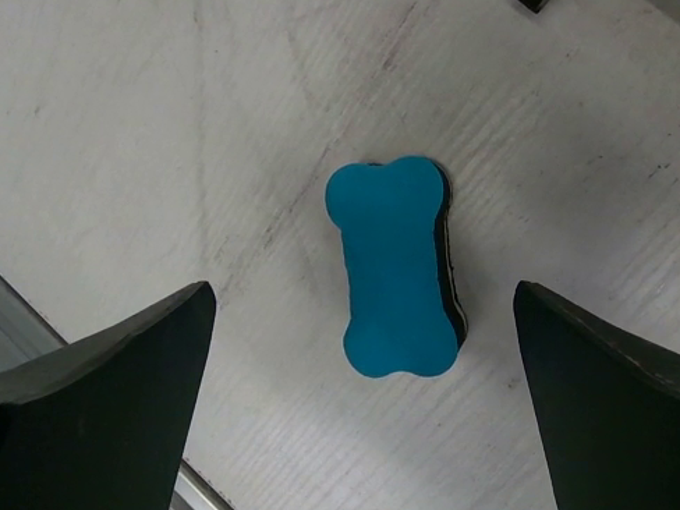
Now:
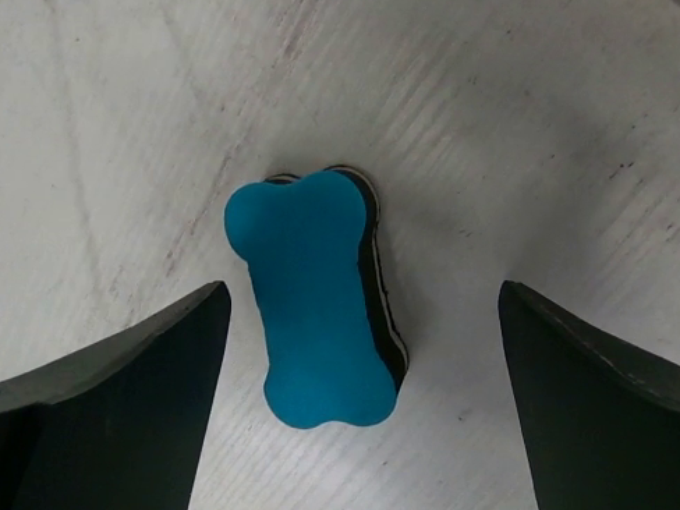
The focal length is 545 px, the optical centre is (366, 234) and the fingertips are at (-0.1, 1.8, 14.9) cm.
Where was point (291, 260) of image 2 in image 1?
[378, 228]
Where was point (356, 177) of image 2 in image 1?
[434, 166]
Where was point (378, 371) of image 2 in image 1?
[444, 328]
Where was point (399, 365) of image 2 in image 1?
[461, 328]
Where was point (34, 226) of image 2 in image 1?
[158, 201]
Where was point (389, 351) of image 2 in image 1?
[454, 313]
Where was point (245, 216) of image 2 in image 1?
[343, 191]
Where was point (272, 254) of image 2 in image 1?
[362, 223]
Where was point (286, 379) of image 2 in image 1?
[363, 332]
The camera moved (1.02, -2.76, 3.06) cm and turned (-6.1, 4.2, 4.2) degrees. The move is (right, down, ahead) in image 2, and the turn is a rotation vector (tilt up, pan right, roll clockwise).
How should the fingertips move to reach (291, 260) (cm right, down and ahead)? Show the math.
In image 1: (378, 228)
Lens distortion: small
Without the rotation = (378, 228) rotated by (6.1, -4.2, -4.2) degrees = (335, 170)
Parallax in y = 170 - 260 = -90 px
Pixels from centre = 170 - 234 = -64 px
Depth = (focal length * move down - pixels from centre * move ahead) / parallax = (545 * (-2.76) - (-64) * 3.06) / (-90) = (-1504.2 - (-195.84)) / (-90) = -1308.36 / (-90) = 14.5 cm
Right of the camera = (x - centre x) * depth / focal length = (291 - 366) * 14.5 / 545 = -2.0 cm
Down from the camera = (y - centre y) * depth / focal length = (260 - 234) * 14.5 / 545 = 0.7 cm
From the fingertips = (right, down, depth) - fingertips = (-2.0, 0.7, 14.5) - (-0.1, 1.8, 14.9) = (-1.9, -1.1, -0.4) cm
If I closed now, would that point be between the fingertips? maybe
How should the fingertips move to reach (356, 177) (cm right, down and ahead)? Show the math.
In image 1: (434, 166)
Lens distortion: small
Without the rotation = (434, 166) rotated by (6.1, -4.2, -4.2) degrees = (387, 103)
Parallax in y = 103 - 177 = -74 px
Pixels from centre = 103 - 234 = -131 px
Depth = (focal length * move down - pixels from centre * move ahead) / parallax = (545 * (-2.76) - (-131) * 3.06) / (-74) = (-1504.2 - (-400.86)) / (-74) = -1103.34 / (-74) = 14.9 cm
Right of the camera = (x - centre x) * depth / focal length = (356 - 366) * 14.9 / 545 = -0.3 cm
Down from the camera = (y - centre y) * depth / focal length = (177 - 234) * 14.9 / 545 = -1.6 cm
From the fingertips = (right, down, depth) - fingertips = (-0.3, -1.6, 14.9) - (-0.1, 1.8, 14.9) = (-0.2, -3.4, 0.0) cm
If I closed now, would that point be between the fingertips? no
